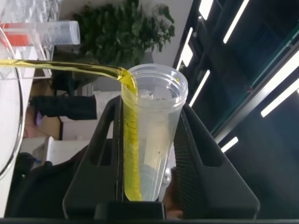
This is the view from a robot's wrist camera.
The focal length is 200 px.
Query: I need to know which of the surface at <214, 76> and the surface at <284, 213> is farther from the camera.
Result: Looks like the surface at <214, 76>.
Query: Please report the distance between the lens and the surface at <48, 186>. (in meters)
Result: Close to 0.76 m.
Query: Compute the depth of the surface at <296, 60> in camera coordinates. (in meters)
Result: I'd estimate 2.42 m.
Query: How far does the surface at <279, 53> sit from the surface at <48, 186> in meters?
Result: Close to 2.85 m.
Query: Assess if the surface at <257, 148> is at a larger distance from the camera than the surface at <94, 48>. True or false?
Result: true
